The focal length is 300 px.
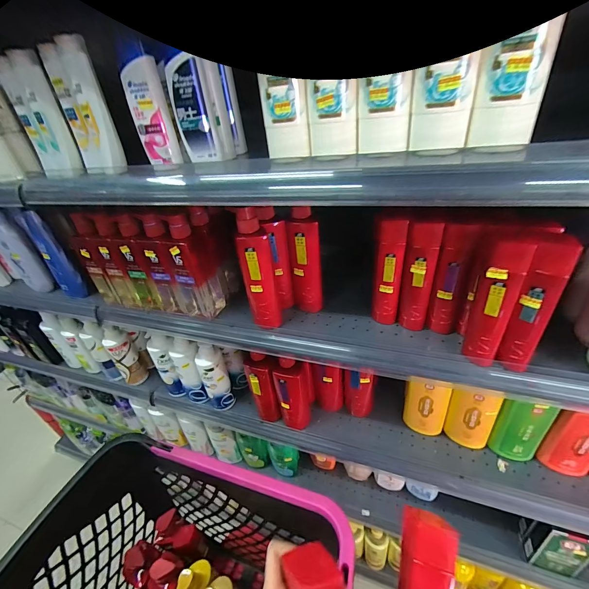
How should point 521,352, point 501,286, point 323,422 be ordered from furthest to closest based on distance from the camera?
point 323,422, point 521,352, point 501,286

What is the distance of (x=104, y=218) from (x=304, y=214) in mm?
381

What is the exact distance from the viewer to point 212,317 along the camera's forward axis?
0.624 metres

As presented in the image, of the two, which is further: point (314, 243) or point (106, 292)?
point (106, 292)

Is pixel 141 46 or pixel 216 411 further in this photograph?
pixel 216 411

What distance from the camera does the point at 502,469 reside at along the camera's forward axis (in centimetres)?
64.5

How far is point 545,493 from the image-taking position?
2.047 ft

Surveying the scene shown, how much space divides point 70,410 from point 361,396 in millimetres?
1227

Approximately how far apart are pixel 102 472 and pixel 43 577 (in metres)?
0.176

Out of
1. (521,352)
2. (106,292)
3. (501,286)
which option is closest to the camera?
(501,286)

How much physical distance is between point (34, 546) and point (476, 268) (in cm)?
89.7

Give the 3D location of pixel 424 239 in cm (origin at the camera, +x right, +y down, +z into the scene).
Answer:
(19.9, -8.4, 46.7)

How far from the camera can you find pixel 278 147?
0.430 metres

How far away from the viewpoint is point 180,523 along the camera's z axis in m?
0.756

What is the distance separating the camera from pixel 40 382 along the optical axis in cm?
130.2

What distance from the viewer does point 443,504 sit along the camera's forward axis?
0.885 meters

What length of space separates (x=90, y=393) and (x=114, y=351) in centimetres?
43.1

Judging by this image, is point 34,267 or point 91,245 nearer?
point 91,245

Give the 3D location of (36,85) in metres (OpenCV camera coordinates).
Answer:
(-0.413, -0.335, 0.488)

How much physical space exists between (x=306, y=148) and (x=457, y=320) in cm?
36.1

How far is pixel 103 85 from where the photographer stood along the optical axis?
476mm

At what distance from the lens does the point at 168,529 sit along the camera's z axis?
2.420 feet

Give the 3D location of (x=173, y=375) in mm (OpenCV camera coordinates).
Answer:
(-332, 222, 838)
